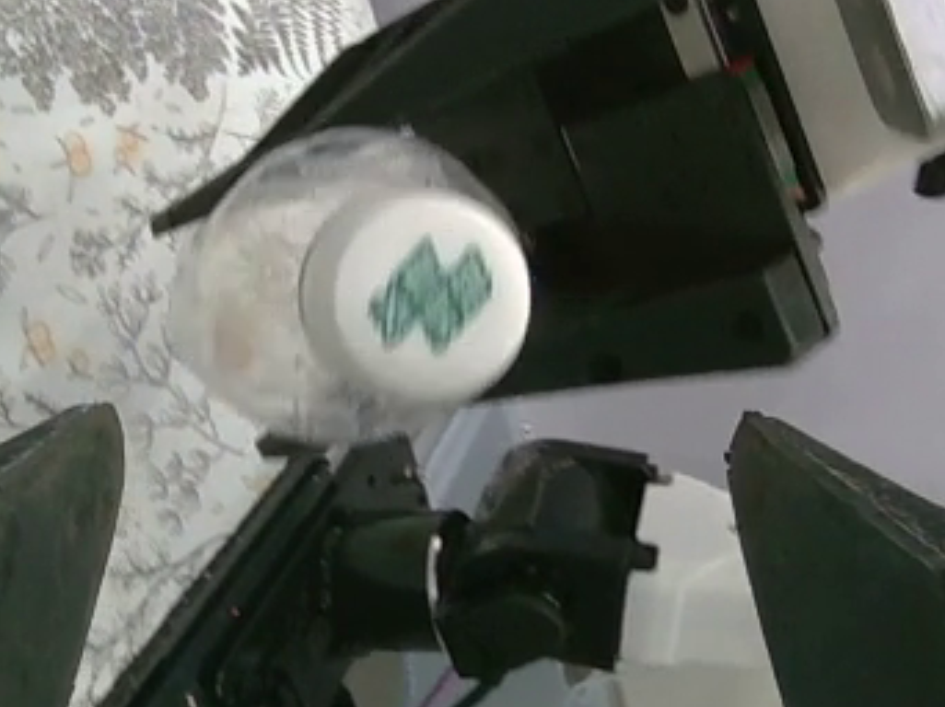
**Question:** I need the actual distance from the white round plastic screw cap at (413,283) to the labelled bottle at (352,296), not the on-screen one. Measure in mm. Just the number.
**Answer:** 8

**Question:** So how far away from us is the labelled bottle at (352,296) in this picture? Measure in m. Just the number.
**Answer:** 0.144

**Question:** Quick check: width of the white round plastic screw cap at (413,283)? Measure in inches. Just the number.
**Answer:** 1.2

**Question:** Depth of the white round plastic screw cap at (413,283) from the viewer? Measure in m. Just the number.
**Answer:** 0.146

